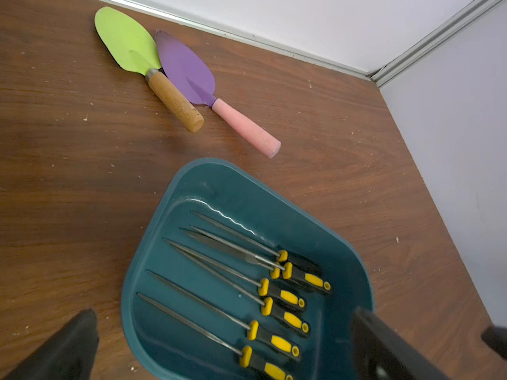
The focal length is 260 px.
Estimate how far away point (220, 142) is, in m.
0.34
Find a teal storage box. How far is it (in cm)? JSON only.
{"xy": [211, 188], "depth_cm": 27.1}
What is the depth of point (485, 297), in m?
0.54
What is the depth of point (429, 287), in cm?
46.3
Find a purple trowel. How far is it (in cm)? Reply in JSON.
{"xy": [188, 72], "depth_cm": 35.4}
